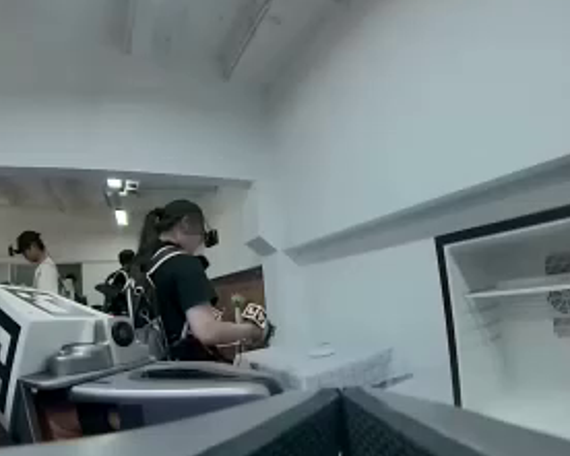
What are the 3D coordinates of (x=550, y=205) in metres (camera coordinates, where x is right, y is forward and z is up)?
(0.972, 0.908, 0.096)

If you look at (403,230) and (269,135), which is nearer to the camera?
(403,230)

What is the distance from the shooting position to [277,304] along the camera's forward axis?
2552mm

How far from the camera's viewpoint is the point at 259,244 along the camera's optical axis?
2.655 meters

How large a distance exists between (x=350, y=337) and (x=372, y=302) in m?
0.345

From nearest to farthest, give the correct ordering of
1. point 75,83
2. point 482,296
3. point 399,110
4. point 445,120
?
point 482,296 → point 445,120 → point 399,110 → point 75,83

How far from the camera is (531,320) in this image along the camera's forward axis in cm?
59.1

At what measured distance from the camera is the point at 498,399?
0.604 m

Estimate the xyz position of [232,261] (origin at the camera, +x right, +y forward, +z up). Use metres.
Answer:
(-0.599, 3.531, -0.370)

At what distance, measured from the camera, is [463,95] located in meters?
1.170

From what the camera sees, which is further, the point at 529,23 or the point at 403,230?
the point at 403,230

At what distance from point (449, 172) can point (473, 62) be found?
19.76 inches

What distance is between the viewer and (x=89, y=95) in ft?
7.064

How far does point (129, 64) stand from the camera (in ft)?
7.686

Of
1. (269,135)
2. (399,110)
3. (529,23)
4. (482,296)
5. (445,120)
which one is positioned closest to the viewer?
(482,296)

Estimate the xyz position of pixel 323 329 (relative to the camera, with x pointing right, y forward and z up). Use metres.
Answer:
(0.273, 2.229, -0.752)

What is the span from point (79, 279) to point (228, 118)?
4.057m

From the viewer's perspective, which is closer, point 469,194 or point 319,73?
point 469,194

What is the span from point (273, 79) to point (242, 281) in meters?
2.050

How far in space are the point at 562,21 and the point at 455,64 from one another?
1.632 feet

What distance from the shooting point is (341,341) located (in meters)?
2.021

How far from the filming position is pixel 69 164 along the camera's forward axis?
6.608 feet

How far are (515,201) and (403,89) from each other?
810 millimetres
